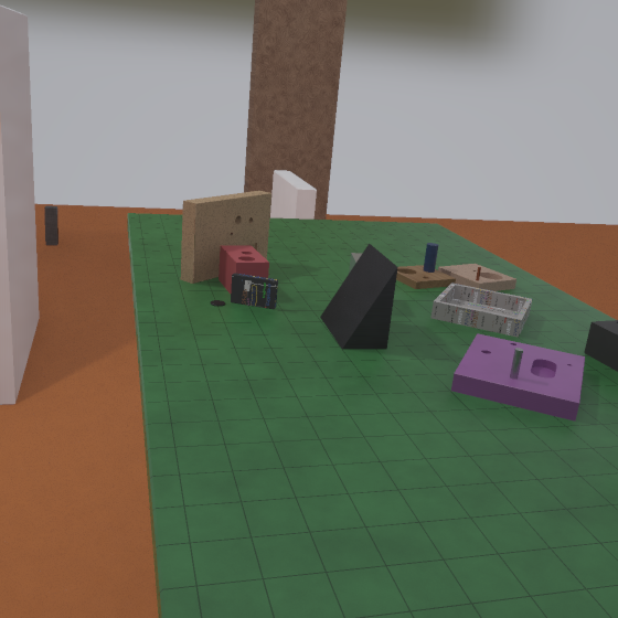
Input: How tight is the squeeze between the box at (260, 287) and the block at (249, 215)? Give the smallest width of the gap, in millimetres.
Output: 92 mm.
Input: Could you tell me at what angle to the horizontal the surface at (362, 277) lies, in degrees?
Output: 61 degrees.
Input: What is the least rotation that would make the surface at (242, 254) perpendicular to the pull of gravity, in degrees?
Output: 6 degrees.
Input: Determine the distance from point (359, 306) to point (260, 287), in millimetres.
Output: 161 mm.
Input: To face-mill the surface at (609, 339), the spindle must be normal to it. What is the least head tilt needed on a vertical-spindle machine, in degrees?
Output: 89 degrees.
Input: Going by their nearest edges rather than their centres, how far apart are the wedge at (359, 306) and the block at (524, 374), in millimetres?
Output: 97 mm.
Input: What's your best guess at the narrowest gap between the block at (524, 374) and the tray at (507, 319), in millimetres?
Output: 81 mm.
